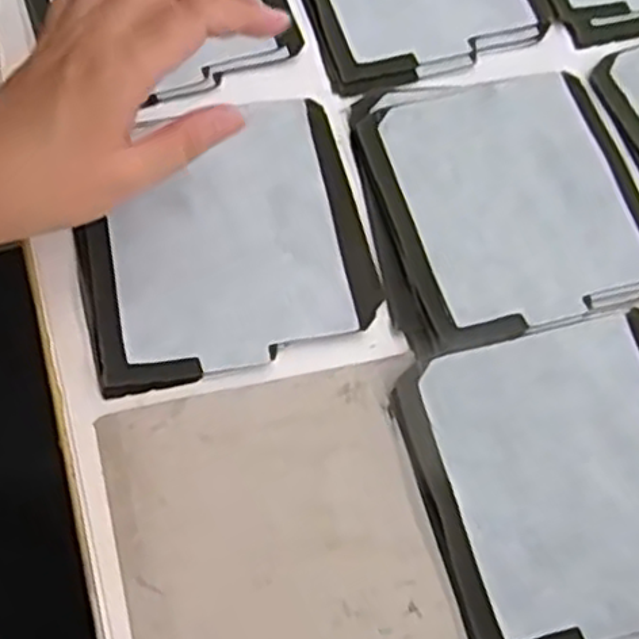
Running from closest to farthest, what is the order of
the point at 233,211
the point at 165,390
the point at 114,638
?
the point at 114,638 → the point at 165,390 → the point at 233,211

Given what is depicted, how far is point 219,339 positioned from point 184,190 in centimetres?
7.9

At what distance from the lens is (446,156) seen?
0.433m

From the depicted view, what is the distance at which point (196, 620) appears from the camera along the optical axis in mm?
336

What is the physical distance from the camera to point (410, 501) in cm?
36.4

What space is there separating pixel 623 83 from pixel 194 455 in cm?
30.6

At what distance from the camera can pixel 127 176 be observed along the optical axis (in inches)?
13.66

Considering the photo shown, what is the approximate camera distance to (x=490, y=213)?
1.378ft

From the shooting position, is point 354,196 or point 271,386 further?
point 354,196

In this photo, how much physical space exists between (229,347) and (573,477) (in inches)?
6.48

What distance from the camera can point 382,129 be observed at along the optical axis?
0.436 metres

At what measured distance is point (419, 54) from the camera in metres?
0.461

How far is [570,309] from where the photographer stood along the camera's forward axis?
40.4 centimetres

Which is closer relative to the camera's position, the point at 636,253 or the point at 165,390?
the point at 165,390

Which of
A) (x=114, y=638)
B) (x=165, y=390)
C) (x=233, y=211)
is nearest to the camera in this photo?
(x=114, y=638)

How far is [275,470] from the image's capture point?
362mm

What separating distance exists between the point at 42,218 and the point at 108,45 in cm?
7.3

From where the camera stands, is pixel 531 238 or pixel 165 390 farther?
pixel 531 238

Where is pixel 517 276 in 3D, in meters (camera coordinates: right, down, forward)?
(0.095, -0.020, 0.408)

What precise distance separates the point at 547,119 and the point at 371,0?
0.116 metres

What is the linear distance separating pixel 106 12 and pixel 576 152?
24.2cm

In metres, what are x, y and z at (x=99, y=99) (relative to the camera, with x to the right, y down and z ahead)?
(-0.086, -0.085, 0.323)

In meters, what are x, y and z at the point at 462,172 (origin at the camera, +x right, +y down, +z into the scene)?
(0.071, -0.073, 0.428)
